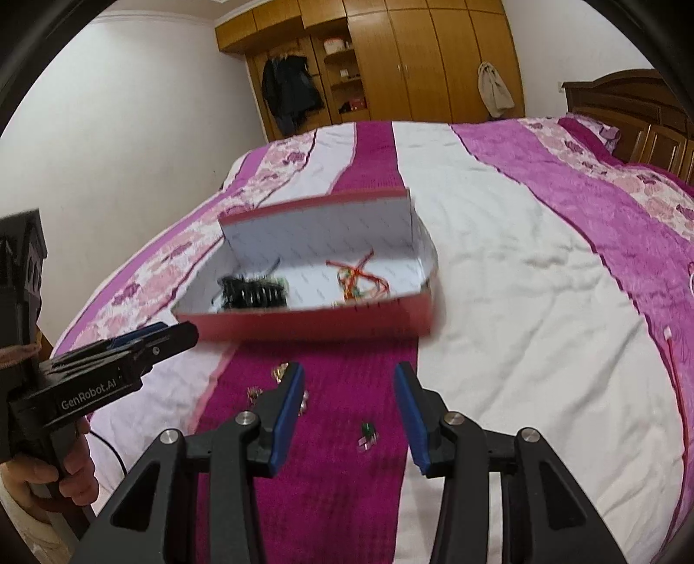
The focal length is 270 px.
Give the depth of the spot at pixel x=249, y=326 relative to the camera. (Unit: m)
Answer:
0.234
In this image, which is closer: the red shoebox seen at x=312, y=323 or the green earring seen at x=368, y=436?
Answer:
green earring
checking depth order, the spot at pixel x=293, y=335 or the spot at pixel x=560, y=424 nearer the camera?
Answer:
spot at pixel x=560, y=424
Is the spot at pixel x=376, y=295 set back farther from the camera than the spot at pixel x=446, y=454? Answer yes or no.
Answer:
Yes.
